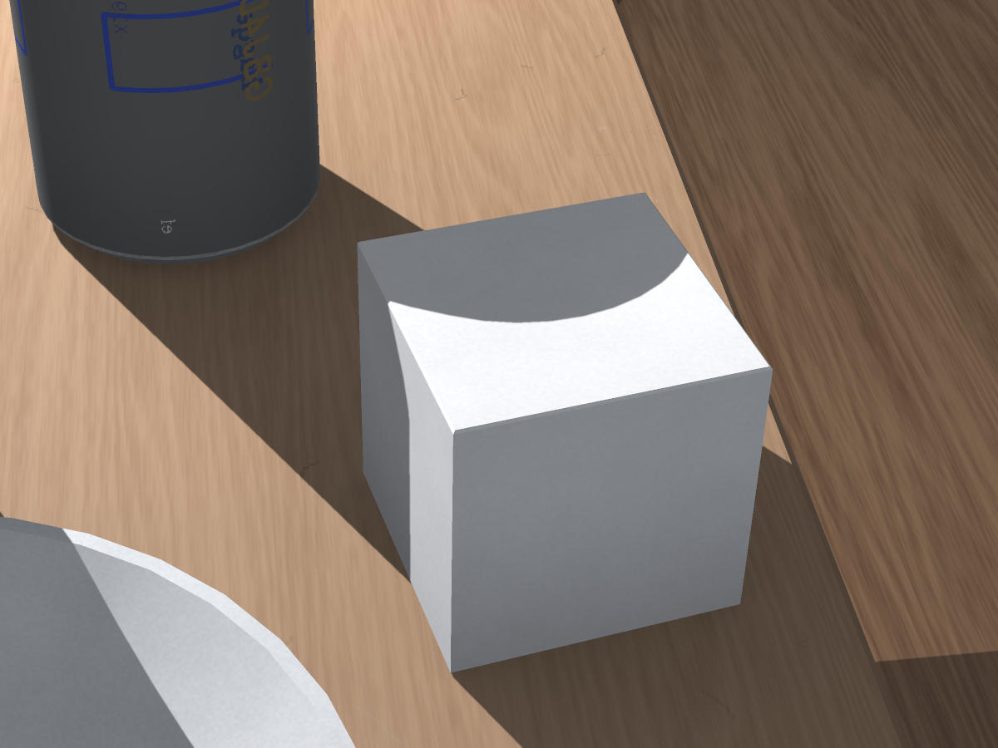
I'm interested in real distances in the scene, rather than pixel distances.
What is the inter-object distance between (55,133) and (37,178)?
0.023 metres

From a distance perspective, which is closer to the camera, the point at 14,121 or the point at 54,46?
the point at 54,46

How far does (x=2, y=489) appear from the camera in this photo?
38.7 centimetres

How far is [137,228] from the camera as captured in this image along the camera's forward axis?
1.430 feet

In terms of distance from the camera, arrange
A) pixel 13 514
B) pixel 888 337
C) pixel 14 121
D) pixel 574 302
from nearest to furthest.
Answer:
1. pixel 574 302
2. pixel 13 514
3. pixel 14 121
4. pixel 888 337

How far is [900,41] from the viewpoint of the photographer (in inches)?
97.81

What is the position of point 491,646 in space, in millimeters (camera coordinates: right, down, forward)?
(-1, 48, 350)

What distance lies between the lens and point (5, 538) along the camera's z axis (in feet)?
1.126

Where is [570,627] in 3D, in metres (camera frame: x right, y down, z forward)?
(0.013, 0.045, 0.354)

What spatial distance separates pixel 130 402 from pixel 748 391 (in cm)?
14.0

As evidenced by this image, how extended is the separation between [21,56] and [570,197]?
0.429ft

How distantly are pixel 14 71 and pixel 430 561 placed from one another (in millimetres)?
228

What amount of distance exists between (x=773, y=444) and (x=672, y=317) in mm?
71

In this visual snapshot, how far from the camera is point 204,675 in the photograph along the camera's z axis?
0.325 meters

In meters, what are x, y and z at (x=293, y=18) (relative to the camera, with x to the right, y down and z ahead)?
(-0.044, -0.076, 0.425)

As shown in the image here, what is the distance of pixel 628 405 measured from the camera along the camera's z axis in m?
0.325

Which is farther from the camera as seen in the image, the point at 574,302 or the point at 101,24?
the point at 101,24

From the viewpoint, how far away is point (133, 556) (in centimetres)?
33.9

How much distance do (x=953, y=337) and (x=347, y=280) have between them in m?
1.637

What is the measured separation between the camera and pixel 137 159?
42.5 centimetres

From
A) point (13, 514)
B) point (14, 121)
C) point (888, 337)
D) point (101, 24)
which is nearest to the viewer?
point (13, 514)

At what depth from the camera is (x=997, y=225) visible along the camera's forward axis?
7.099 ft

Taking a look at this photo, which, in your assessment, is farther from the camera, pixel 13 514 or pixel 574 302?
pixel 13 514
